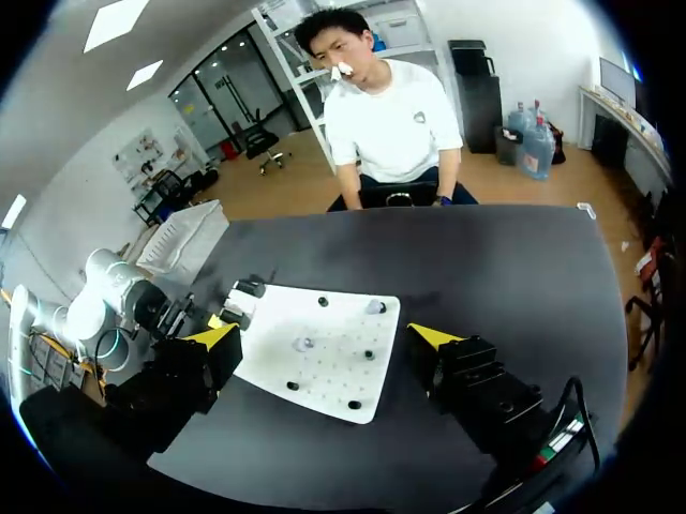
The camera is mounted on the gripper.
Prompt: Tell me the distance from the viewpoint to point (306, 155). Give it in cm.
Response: 268.7

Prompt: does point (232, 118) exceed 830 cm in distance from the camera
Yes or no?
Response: no

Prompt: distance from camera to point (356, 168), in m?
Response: 0.897

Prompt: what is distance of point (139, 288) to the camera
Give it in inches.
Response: 9.6

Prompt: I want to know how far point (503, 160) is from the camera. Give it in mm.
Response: 1354

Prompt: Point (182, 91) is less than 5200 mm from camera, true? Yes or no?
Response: yes

